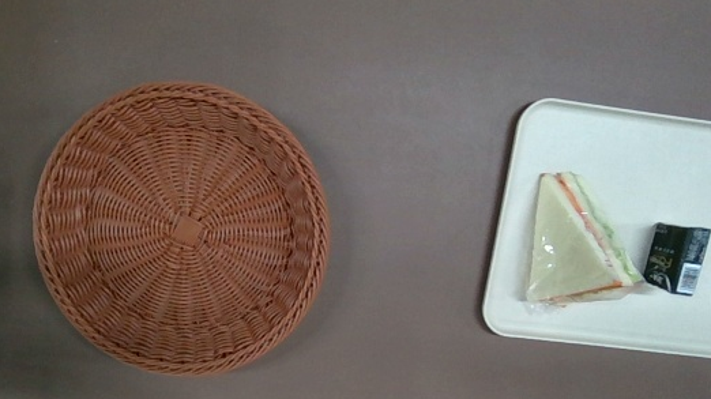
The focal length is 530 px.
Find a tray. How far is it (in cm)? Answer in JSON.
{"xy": [655, 169], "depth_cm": 58.5}
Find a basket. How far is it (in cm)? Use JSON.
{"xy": [183, 221], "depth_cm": 56.9}
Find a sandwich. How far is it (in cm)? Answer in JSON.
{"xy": [582, 264], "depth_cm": 60.3}
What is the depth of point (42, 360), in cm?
60.2
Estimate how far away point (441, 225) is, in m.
0.589
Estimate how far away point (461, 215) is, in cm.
58.8
